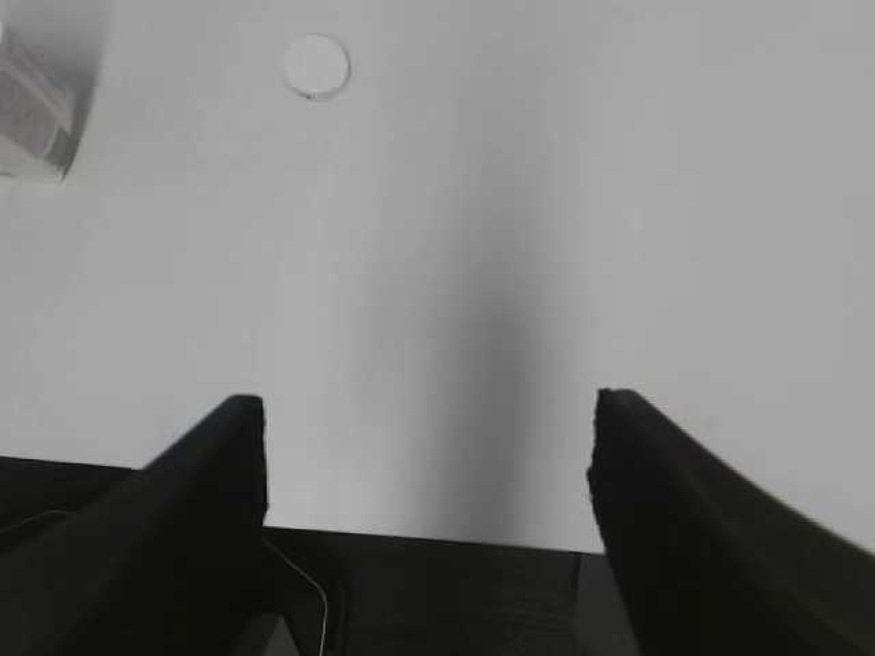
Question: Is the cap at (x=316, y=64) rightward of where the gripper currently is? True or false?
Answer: false

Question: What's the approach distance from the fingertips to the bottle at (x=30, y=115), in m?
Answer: 0.251 m

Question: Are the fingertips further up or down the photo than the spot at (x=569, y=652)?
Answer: up

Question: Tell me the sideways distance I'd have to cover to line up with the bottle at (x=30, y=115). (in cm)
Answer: left by 19.6 cm

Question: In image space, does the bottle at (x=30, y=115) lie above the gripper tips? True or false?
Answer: true

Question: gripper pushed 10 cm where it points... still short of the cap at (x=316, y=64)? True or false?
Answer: true

